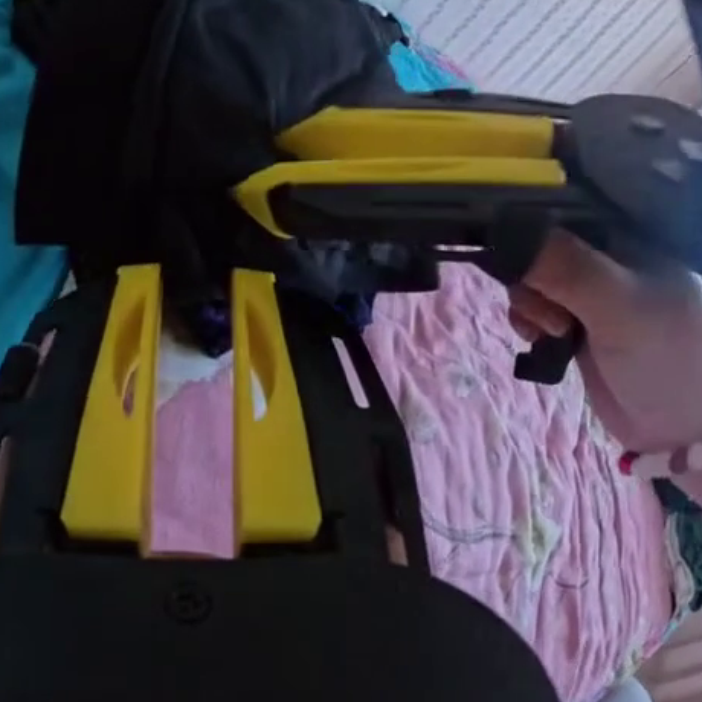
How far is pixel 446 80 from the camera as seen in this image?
4.628 ft

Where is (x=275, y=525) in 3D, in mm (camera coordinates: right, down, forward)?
(-11, 29, 68)

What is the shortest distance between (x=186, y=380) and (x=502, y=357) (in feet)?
1.464

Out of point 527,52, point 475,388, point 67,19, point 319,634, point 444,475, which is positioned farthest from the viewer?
point 527,52

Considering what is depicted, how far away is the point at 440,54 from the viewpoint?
5.573 feet

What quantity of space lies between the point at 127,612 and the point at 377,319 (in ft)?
1.232

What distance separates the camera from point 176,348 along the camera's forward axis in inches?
9.43

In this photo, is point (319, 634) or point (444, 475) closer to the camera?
point (319, 634)

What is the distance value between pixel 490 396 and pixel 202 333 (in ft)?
1.177

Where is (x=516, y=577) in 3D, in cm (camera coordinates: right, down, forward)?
(18.1, 23.0, 41.4)

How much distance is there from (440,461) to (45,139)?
0.377m

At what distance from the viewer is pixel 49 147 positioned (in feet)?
0.512

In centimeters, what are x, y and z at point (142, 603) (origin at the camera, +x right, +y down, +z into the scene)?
(-2.4, 3.5, 4.8)

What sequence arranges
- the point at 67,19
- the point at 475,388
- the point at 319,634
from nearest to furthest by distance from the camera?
1. the point at 319,634
2. the point at 67,19
3. the point at 475,388

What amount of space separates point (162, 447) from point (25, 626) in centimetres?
18.1

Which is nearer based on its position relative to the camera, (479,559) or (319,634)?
(319,634)

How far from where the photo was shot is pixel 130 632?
0.044 m

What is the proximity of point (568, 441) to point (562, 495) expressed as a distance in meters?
0.126

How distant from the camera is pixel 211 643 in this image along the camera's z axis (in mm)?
47

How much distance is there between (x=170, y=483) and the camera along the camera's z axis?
0.206 m

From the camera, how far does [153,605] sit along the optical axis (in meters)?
0.048

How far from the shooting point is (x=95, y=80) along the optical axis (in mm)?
158

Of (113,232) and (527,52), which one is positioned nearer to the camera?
(113,232)
